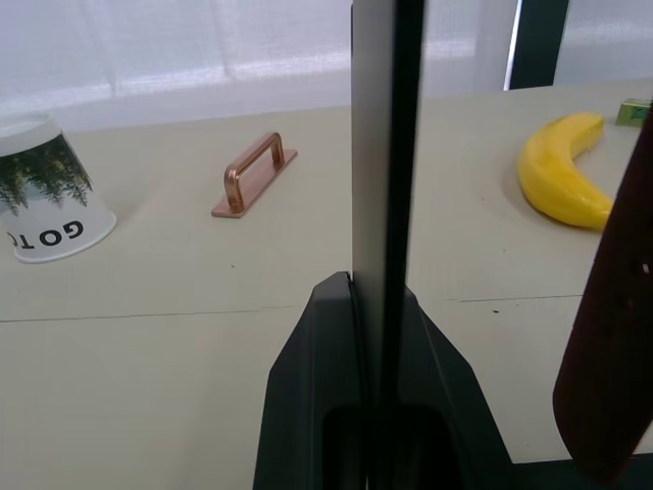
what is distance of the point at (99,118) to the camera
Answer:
As far as I can tell, the point at (99,118) is 677 mm from the camera.
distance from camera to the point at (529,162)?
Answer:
The camera sees the point at (529,162) at a depth of 288 mm.
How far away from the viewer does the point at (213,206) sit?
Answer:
Along the camera's viewing axis, the point at (213,206) is 341 mm out.
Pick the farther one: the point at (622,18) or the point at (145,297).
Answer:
Comparing the point at (145,297) and the point at (622,18), the more distant object is the point at (622,18).
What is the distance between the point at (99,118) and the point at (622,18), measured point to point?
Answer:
The estimated distance from the point at (622,18) to the point at (99,118) is 826 mm.
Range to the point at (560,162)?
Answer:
Relative to the camera, the point at (560,162) sits at a depth of 276 mm.
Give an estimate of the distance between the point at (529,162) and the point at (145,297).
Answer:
From the point at (529,162) to the point at (145,297) it is 277 mm.
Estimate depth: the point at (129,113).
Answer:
From where the picture was taken, the point at (129,113) is about 671 mm away.
